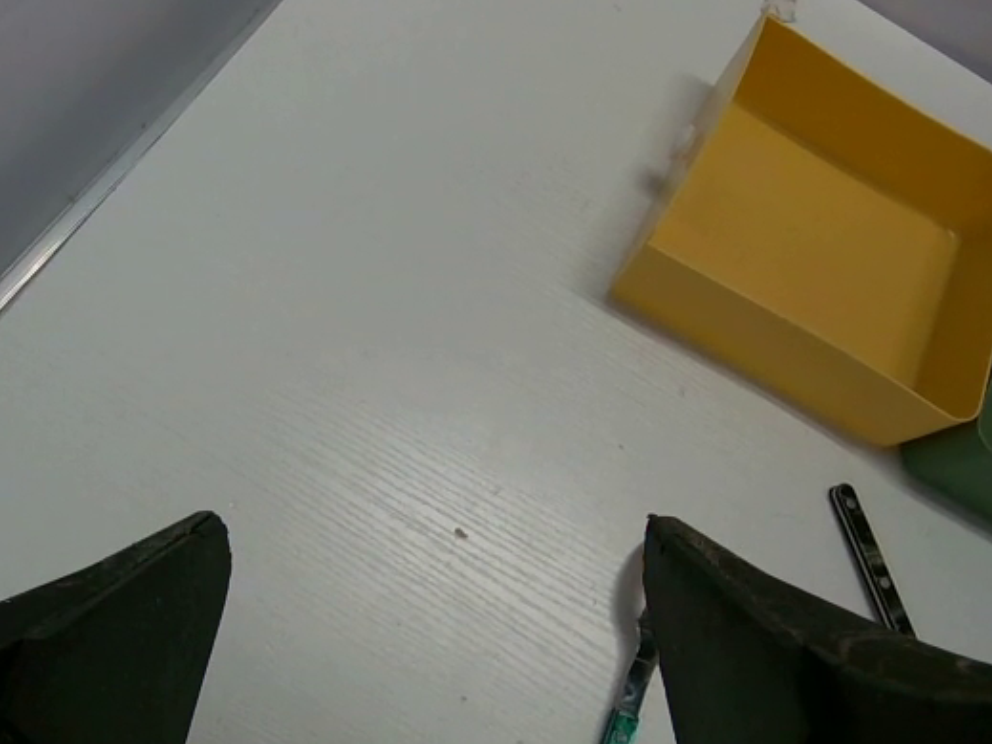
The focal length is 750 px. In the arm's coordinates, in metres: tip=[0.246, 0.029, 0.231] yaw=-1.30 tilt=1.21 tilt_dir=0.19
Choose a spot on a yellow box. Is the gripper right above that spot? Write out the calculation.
Yellow box: at (832, 243)
Where the gripper would land: (349, 622)
Gap right in the picture ≈ 0.290 m
Gap up in the picture ≈ 0.240 m
Picture right, in the arm's axes = (cos(yaw), sin(yaw)) = (cos(-1.30), sin(-1.30)) = (0.267, -0.964)
Picture up, in the arm's axes = (-sin(yaw), cos(yaw)) = (0.964, 0.267)
Move = gap right × picture right + gap up × picture up = 0.290 × (0.267, -0.964) + 0.240 × (0.964, 0.267) = (0.309, -0.215) m
Goal = tip + move = (0.246, 0.029) + (0.309, -0.215) = (0.555, -0.186) m
Distance to move = √(0.309² + (-0.215)²) = 0.376 m
Lined up (within 0.02 m)? 0.376 ≥ 0.02, so no
